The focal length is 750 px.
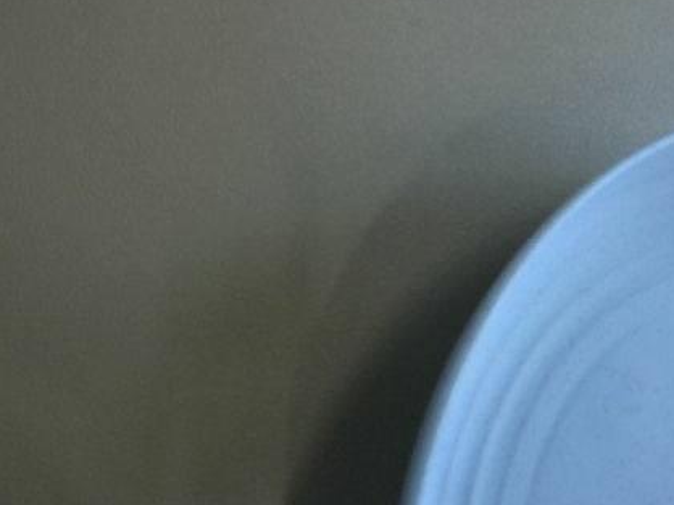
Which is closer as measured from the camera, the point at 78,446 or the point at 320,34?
the point at 78,446

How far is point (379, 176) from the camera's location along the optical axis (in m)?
0.178

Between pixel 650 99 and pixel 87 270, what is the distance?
0.512 ft

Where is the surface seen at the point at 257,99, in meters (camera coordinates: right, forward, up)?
(-0.018, 0.169, 0.035)

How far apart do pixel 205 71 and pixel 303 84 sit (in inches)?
0.90

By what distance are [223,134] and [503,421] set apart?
92 mm

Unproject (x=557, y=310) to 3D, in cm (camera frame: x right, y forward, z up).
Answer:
(5.3, 18.1, -1.4)

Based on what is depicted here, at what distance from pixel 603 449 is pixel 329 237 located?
0.089 metres

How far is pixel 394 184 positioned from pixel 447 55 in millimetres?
37

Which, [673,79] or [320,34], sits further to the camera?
[673,79]

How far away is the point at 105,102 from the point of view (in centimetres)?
15.7

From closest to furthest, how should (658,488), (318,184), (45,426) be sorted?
(45,426) < (318,184) < (658,488)

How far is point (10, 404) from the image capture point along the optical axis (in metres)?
0.146

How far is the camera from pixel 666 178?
0.610 feet

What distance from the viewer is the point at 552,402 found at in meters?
0.186

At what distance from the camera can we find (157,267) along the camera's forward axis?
0.520ft

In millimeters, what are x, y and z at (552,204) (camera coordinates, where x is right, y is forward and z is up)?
(56, 195, 13)

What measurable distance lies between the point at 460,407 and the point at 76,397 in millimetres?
79

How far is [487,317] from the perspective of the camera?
0.524ft

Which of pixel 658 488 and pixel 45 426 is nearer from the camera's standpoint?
pixel 45 426

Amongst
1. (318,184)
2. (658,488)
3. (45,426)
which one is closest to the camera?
(45,426)

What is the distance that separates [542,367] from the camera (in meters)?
0.182

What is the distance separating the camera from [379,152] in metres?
0.179
